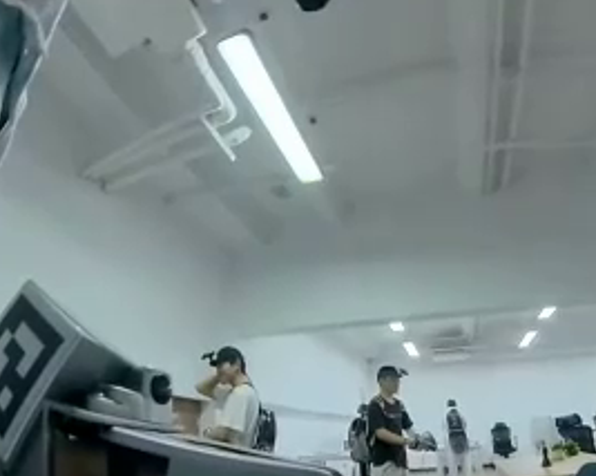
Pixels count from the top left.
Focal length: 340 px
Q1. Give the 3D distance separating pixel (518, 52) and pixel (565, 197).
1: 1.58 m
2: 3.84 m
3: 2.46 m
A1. 1

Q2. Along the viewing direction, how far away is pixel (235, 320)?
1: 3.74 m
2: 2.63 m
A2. 1

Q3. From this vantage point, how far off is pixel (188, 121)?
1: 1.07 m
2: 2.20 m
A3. 2

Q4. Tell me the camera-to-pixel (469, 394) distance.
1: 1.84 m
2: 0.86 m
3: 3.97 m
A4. 3

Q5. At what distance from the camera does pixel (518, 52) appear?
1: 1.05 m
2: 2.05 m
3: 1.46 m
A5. 2

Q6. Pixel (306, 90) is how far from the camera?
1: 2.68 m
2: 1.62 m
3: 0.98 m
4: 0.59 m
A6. 1

